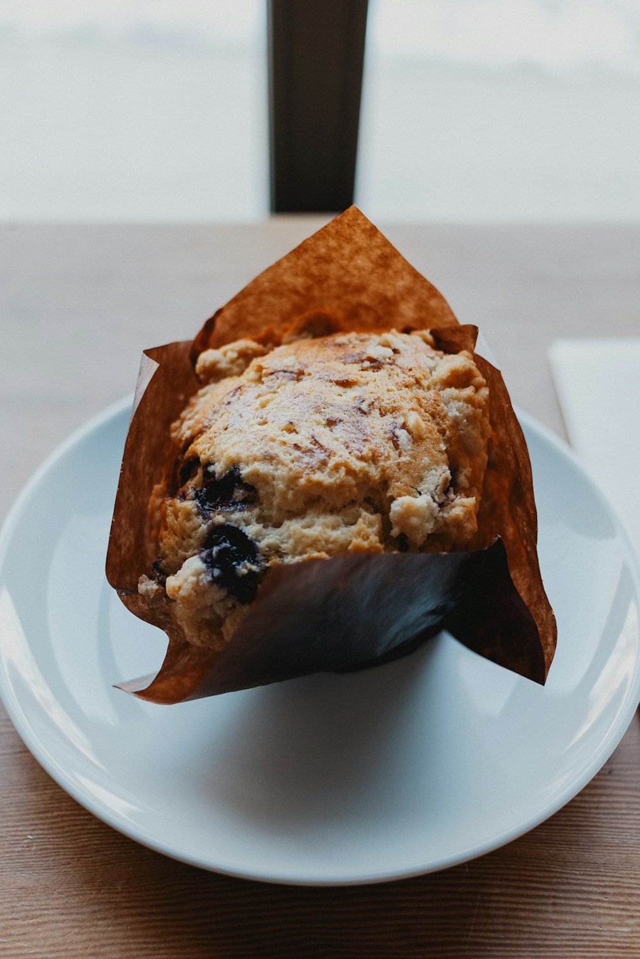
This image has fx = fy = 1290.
**Question:** what depth is the blueberry muffin at 314,465 at
(A) 11.2 inches
(B) 6.6 inches
(C) 3.9 inches
**Answer:** (A)

**Question:** How far does the muffin at 325,483 lie from the point of view of this shot?
(A) 16.8 inches
(B) 11.1 inches
**Answer:** (B)

**Question:** Does the gap between the lens and the surface at 204,621 exceed 7 inches?
(A) Yes
(B) No
**Answer:** (A)

**Question:** Is the surface at 253,451 in excess of 5 inches from the lens?
(A) No
(B) Yes
**Answer:** (B)

**Question:** Calculate the distance from the blueberry muffin at 314,465 to the muffin at 325,483.
**Answer:** 0.2 inches

**Question:** Tell me the distance from the camera to the surface at 287,629.
(A) 5.3 inches
(B) 10.5 inches
**Answer:** (B)

**Question:** How far is the surface at 204,621 located from the surface at 287,629?
**Answer:** 1.0 inches

